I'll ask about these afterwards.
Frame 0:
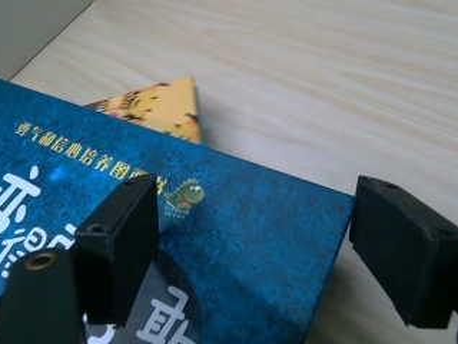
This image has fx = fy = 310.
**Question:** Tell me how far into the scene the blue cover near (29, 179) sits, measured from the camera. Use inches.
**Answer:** 4.7

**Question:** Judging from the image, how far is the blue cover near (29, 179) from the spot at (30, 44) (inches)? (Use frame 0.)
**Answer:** 6.8

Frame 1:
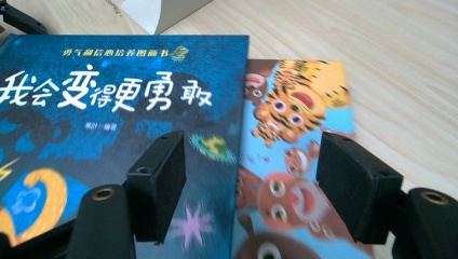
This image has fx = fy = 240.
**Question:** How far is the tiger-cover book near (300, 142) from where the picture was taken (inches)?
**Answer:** 5.8

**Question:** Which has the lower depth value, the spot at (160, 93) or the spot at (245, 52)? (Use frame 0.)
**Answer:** spot at (160, 93)

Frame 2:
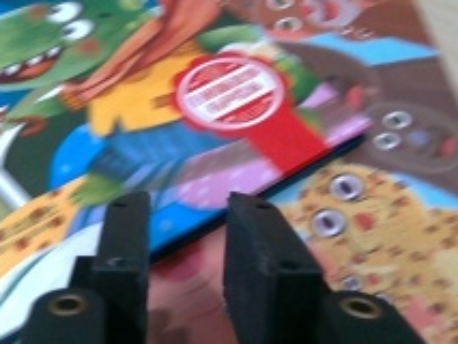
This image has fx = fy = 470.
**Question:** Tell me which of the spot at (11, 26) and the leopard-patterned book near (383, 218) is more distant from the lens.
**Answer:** spot at (11, 26)

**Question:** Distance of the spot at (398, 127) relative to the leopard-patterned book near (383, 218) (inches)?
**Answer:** 1.3

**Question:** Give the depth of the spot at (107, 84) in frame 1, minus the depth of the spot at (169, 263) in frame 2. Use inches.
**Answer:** 2.4

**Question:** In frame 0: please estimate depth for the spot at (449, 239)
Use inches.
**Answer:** 2.5

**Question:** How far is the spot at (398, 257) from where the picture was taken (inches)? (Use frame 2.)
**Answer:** 4.9

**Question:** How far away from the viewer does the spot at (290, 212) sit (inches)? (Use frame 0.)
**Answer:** 3.4

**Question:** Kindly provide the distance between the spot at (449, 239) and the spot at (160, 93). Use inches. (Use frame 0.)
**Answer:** 4.9

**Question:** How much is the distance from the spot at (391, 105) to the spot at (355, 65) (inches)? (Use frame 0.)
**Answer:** 1.2

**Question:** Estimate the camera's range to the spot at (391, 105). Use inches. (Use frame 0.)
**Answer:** 5.9

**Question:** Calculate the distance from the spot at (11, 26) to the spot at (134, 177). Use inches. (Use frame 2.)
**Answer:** 4.0

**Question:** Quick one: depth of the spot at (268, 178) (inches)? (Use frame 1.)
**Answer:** 5.5

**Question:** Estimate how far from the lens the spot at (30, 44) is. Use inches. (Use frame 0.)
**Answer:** 9.4

